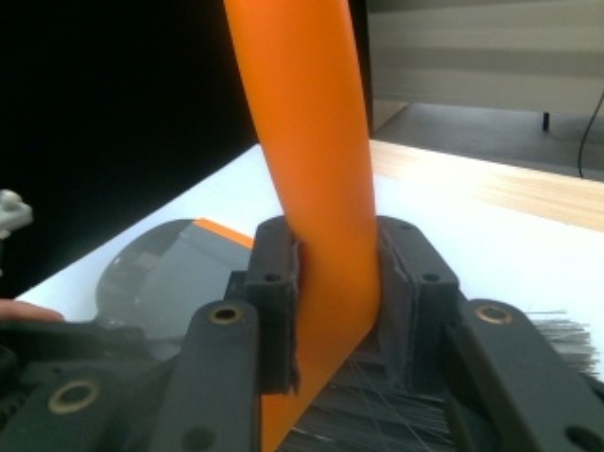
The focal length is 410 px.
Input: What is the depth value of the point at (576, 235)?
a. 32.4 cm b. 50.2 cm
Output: a
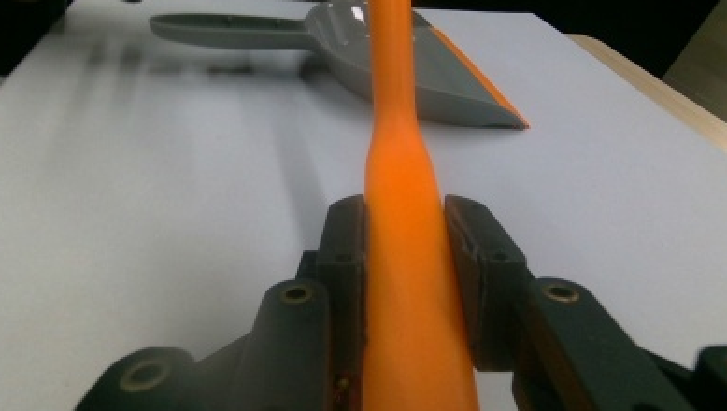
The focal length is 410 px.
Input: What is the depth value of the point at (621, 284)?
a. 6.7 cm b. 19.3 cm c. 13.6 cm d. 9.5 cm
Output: b
